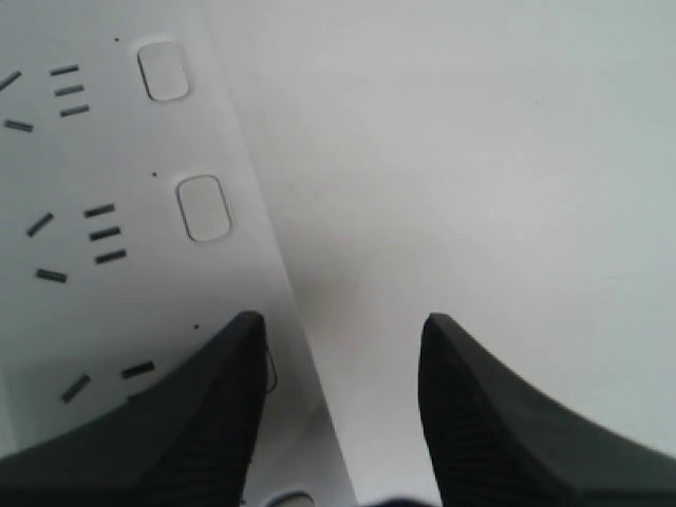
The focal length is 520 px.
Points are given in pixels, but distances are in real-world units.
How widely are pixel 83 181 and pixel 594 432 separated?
125mm

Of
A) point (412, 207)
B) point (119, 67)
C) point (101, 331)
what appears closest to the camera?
point (101, 331)

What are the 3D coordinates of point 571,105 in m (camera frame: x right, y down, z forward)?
(0.091, -0.049, 0.203)

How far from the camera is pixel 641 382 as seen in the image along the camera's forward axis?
0.591 feet

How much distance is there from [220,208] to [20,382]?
61 mm

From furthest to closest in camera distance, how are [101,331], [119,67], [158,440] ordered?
1. [119,67]
2. [101,331]
3. [158,440]

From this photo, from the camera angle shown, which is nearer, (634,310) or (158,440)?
(158,440)

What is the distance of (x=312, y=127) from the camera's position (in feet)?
0.610

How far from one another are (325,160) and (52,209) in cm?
8.8

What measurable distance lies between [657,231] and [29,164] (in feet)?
0.678

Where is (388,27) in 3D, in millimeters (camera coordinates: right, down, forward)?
(19, -77, 200)

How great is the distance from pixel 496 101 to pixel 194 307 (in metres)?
0.136

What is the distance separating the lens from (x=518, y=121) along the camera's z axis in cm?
19.8

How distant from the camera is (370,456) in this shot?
0.163 m

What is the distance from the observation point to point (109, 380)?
0.399ft

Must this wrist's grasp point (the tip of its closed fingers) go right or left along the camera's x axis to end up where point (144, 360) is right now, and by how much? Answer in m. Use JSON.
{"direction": "left", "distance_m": 0.047}

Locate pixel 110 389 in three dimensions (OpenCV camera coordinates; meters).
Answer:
(-0.052, 0.037, 0.121)

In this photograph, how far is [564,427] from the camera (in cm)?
7.1

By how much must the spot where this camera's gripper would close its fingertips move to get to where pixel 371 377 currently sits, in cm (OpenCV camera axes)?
(0.9, 1.4, 4.8)

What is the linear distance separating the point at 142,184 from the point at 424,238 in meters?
0.094

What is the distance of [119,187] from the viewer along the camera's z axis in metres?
0.136

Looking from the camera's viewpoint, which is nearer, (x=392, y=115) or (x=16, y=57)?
(x=16, y=57)

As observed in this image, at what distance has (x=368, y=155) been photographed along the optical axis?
0.186 m

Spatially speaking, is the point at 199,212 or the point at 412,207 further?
the point at 412,207

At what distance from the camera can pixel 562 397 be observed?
0.575 feet

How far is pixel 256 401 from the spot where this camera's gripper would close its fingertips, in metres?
0.022

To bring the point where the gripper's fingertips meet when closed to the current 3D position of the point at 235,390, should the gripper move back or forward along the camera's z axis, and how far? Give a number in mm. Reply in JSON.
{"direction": "back", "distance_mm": 29}
